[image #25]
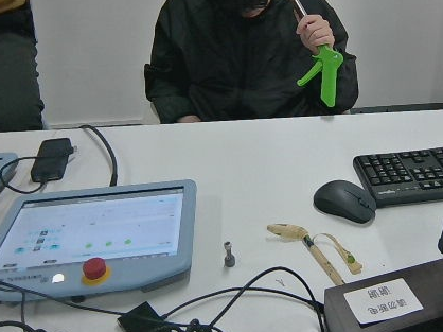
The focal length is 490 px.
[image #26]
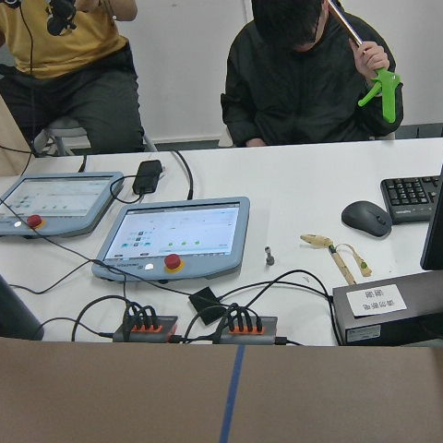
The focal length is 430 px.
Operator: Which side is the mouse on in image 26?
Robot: right
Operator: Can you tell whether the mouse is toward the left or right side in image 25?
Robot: right
